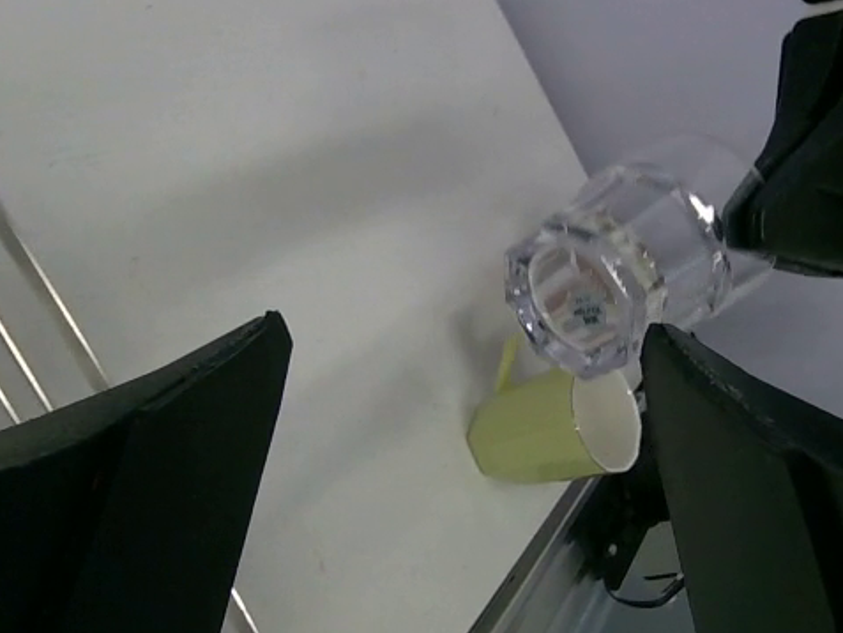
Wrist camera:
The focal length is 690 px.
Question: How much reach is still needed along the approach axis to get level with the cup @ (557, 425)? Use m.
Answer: roughly 0.128 m

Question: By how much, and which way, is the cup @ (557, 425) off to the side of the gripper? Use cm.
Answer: right by 5.0 cm

